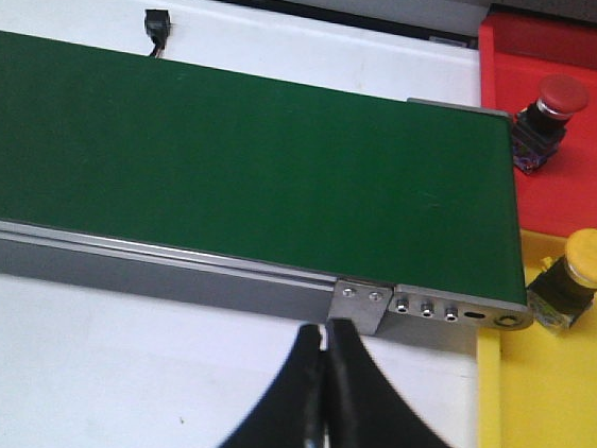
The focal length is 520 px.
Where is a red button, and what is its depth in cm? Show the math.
Location: (563, 93)
Edge pixels: (540, 93), (587, 93)
Apparent size = 587 - 540 = 47 px
Actual size: about 3.6 cm
Distance from the camera = focal length * actual size / apparent size = 520 * 3.6 / 47 = 39.8 cm
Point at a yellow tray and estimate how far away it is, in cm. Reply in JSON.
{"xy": [573, 401], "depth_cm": 33.5}
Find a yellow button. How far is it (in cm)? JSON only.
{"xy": [596, 256], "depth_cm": 30.9}
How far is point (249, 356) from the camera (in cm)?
33.4
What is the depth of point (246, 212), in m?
0.311
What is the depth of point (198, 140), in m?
0.337
